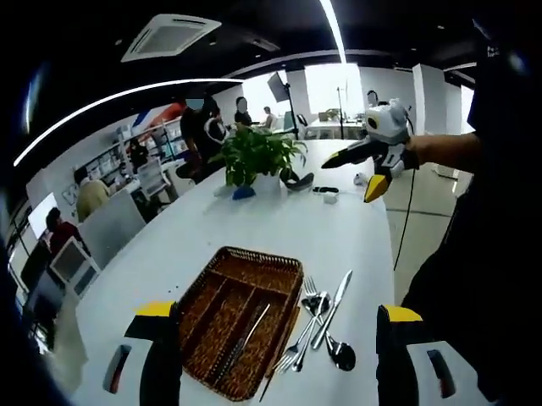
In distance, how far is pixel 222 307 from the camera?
15.08 inches

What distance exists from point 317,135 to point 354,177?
257.7 centimetres

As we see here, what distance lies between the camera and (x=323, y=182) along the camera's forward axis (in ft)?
2.865

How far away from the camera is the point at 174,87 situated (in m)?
3.227

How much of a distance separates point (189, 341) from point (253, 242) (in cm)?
37.2

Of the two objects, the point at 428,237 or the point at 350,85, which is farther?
the point at 350,85

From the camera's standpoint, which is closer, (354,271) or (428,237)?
(354,271)

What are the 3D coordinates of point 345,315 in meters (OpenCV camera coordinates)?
(0.142, 0.212, 0.329)

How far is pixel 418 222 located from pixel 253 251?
184.6 centimetres

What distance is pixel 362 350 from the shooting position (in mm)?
254

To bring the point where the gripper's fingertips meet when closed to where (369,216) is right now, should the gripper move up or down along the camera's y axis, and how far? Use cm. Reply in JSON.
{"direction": "up", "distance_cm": 6.1}

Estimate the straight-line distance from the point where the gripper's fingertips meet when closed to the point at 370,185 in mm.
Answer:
200

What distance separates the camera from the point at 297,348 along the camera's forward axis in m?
0.287

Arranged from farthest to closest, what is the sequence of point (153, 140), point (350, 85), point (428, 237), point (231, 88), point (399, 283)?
point (231, 88)
point (350, 85)
point (153, 140)
point (428, 237)
point (399, 283)

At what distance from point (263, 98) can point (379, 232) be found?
218.39 inches

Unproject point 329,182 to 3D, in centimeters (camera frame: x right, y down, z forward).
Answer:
(24.5, -18.6, 86.9)

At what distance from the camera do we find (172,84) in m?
2.913

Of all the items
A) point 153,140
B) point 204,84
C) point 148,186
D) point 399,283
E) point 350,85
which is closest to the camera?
point 399,283

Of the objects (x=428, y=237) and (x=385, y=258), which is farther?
(x=428, y=237)

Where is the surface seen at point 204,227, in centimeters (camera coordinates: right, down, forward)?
(-32.1, 3.8, 70.5)

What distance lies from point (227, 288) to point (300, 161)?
1011 millimetres

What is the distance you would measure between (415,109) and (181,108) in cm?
666.8

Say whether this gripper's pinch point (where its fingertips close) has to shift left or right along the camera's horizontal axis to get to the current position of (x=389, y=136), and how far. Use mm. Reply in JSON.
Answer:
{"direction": "right", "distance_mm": 183}

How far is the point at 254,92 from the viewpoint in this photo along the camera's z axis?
4.540 m

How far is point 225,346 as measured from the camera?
27.9 centimetres

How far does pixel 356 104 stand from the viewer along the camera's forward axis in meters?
3.745

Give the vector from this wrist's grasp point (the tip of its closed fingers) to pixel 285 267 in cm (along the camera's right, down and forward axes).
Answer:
(1.6, 7.9, 33.5)
